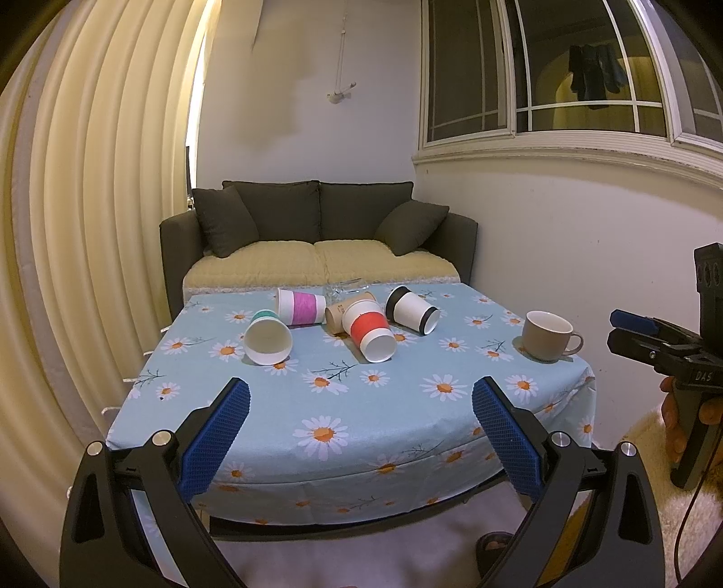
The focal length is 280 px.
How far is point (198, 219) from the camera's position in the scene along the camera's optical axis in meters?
0.998

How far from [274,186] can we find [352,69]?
0.924 m

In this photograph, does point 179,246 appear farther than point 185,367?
Yes

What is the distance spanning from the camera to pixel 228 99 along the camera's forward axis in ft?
3.950

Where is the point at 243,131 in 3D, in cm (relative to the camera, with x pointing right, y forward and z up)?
(-71.2, 131.9, 101.4)

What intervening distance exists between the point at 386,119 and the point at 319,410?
5.731ft

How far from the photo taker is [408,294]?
540mm

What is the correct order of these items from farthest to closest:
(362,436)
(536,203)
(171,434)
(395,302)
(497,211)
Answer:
1. (497,211)
2. (536,203)
3. (395,302)
4. (362,436)
5. (171,434)

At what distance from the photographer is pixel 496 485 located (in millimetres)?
585

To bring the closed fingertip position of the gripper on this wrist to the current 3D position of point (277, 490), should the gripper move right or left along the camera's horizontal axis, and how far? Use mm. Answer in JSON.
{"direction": "left", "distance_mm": 104}

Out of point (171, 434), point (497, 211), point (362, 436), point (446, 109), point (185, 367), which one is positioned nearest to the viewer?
point (171, 434)

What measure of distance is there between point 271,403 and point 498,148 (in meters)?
1.175

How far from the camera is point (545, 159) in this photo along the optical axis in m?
0.726

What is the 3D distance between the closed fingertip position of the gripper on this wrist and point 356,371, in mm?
286

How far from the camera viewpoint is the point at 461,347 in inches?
19.00

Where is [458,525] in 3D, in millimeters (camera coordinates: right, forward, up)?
(231, 483, -537)

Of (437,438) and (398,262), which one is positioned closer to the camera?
(437,438)

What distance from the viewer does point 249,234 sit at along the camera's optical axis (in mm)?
1247

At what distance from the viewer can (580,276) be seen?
67.2 centimetres

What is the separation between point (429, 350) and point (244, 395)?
40.4cm

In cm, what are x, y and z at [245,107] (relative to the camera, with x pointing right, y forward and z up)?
(-70.2, 125.4, 116.5)

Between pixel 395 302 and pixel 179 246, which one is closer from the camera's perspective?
pixel 395 302

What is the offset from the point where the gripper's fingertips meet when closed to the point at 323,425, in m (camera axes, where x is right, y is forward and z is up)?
(-0.046, 0.169, -0.108)

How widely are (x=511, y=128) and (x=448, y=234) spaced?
574 millimetres

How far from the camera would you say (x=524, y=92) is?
29.22 inches

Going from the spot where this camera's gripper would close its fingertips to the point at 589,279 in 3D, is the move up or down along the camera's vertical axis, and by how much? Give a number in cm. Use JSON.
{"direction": "up", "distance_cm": 10.5}

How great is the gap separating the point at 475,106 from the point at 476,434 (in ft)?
4.480
